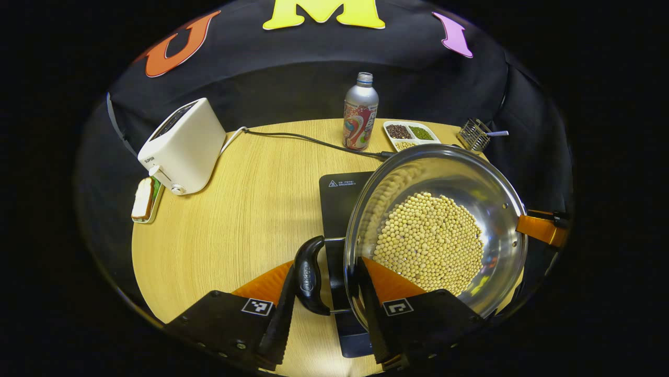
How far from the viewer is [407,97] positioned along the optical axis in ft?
1.467

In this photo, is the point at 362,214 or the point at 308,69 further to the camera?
the point at 308,69

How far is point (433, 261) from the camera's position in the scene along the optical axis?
0.527 ft

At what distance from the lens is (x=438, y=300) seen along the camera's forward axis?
57mm

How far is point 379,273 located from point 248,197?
10.35 inches

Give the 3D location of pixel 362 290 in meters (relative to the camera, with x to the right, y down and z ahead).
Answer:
(0.021, 0.081, 0.100)

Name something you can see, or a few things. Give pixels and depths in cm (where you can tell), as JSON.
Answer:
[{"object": "toaster", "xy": [183, 146]}, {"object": "induction cooktop", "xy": [339, 199], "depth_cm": 22.0}]

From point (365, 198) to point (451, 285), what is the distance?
180 millimetres

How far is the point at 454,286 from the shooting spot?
138 mm

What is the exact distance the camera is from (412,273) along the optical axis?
0.155m

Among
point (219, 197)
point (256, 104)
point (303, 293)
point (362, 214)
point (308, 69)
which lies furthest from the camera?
point (256, 104)

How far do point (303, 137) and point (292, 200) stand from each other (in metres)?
0.183

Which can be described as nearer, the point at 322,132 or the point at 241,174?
the point at 241,174

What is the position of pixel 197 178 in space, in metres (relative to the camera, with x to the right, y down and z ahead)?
(-0.277, -0.030, 0.259)

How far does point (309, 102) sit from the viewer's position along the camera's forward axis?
43.2 cm

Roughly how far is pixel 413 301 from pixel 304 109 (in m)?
0.536

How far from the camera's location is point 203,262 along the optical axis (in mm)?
199

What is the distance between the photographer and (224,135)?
361 mm
